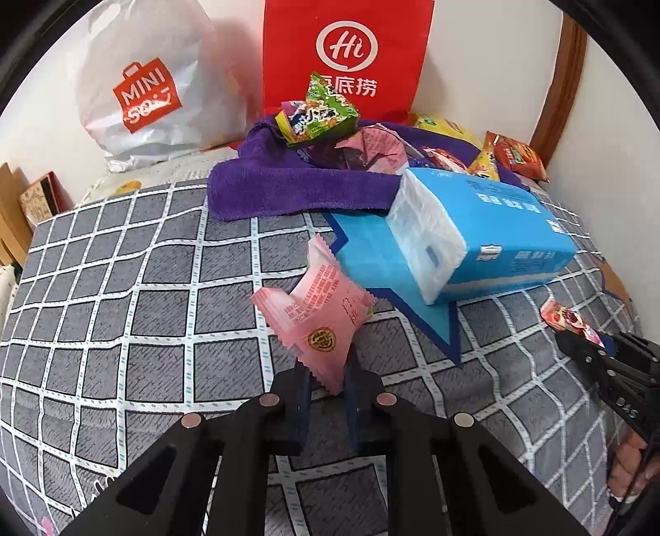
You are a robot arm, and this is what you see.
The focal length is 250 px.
Query: What's the camera depth reading for pixel (365, 213) (centimeters)?
Result: Roughly 20.6 centimetres.
Query: depth of pixel (293, 69) relative to pixel (291, 373), how much more
Use centimeters.
Result: It's 15.7 centimetres deeper.
Query: What's the range from the camera to pixel (260, 106) (centimeters)?
Result: 32.1 centimetres from the camera.
